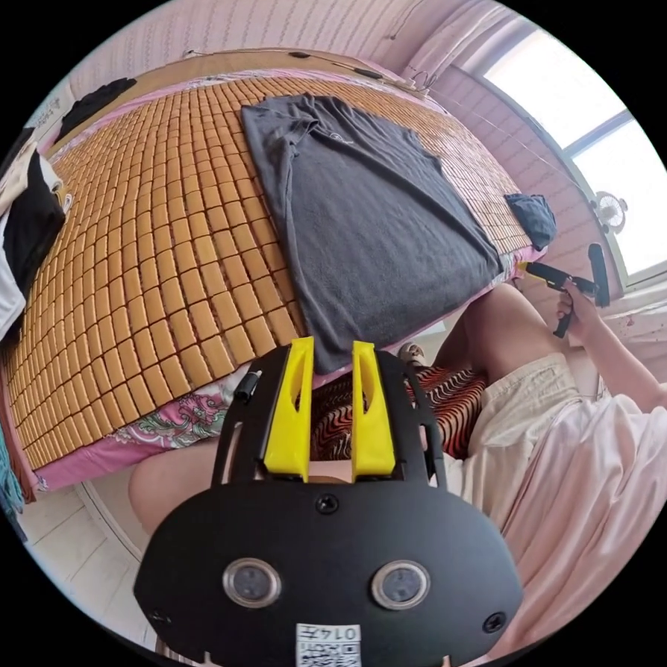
The gray t-shirt at pixel (362, 220) — depth?

roughly 11.1 inches

Looking at this photo, what's the depth of point (390, 160)?

roughly 13.6 inches

is there a bamboo mat here

yes

